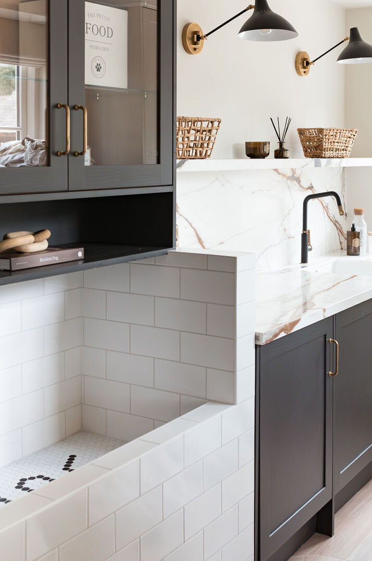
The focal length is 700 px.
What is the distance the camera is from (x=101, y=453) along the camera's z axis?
2102 mm

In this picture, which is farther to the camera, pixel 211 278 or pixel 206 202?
pixel 206 202

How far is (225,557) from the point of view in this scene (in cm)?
210

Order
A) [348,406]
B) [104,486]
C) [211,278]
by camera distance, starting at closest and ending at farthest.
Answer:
[104,486] < [211,278] < [348,406]

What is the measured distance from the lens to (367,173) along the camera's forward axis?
419 cm

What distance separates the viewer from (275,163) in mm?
3066

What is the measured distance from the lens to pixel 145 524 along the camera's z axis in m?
1.74

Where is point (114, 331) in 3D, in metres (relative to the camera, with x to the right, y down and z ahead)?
(-0.23, 0.16, 2.25)

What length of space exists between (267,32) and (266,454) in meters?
1.51

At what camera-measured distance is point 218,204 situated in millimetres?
3114

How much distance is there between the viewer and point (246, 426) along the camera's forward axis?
2.14 metres

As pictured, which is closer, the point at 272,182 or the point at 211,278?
the point at 211,278

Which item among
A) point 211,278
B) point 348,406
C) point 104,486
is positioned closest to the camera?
point 104,486

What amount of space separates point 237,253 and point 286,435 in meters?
0.71

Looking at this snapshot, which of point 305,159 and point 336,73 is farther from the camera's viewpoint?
point 336,73

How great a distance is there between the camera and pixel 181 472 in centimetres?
186

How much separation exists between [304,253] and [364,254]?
519 mm

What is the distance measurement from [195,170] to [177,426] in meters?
1.05

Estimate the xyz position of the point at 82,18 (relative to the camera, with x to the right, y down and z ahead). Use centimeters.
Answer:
(-24, -62, 163)

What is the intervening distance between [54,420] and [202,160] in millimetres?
1062

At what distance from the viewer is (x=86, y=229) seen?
218 centimetres

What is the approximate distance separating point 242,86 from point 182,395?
1.63 metres

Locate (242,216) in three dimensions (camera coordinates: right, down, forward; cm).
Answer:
(26, -30, 329)
